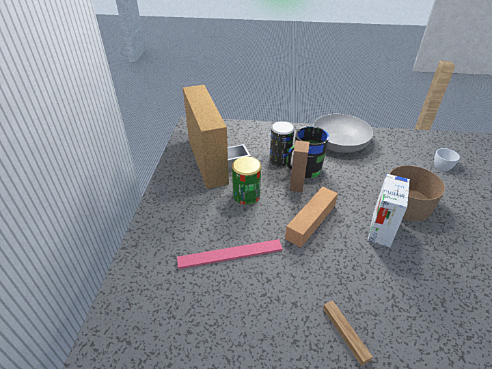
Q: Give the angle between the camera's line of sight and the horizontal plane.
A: 41°
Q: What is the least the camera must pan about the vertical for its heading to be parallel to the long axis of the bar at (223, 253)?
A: 77°
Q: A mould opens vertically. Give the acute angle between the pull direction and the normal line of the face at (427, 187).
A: 86°
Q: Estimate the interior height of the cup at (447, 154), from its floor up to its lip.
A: 4.1 centimeters
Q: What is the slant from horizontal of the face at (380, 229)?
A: 90°
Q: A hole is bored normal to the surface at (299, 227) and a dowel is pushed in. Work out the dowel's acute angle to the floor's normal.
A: 0°
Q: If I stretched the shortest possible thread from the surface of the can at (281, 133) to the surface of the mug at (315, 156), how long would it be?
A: 0.9 centimeters
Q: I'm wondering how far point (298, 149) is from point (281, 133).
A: 10.9 centimeters
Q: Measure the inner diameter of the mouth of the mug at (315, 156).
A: 8.2 centimeters
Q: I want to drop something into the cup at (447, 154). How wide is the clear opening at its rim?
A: 5.9 centimeters
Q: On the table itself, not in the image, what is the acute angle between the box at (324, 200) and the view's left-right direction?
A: 53°
